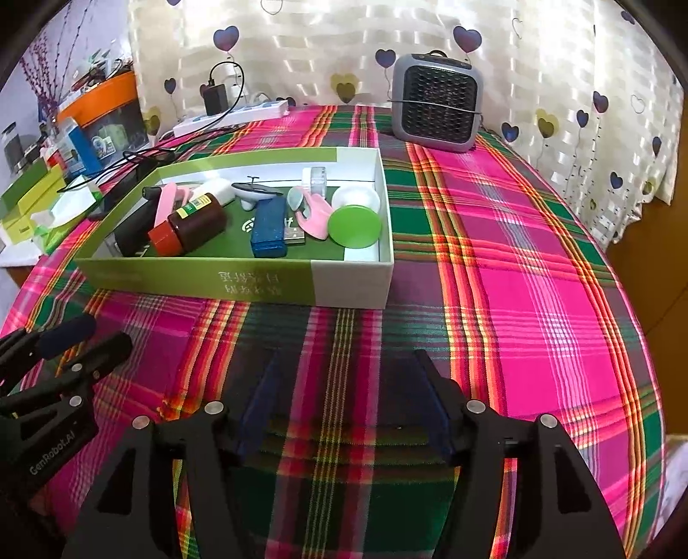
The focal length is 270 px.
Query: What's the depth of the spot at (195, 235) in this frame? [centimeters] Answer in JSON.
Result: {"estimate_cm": 16.4}
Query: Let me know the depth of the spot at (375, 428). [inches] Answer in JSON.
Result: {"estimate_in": 4.1}
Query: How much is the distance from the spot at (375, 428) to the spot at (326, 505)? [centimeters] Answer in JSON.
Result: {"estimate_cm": 4.1}
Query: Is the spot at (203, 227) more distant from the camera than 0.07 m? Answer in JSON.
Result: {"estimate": true}
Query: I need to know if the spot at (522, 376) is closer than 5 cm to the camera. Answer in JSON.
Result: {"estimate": false}
